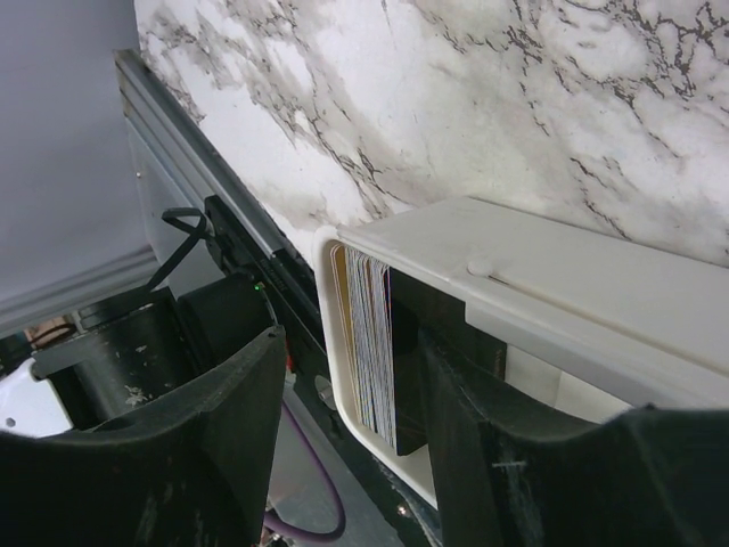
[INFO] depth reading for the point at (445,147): 17.1 centimetres
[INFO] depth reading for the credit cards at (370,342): 15.8 centimetres
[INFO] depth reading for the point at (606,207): 13.3 centimetres
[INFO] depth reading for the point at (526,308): 9.7 centimetres
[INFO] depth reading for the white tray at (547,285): 10.7 centimetres
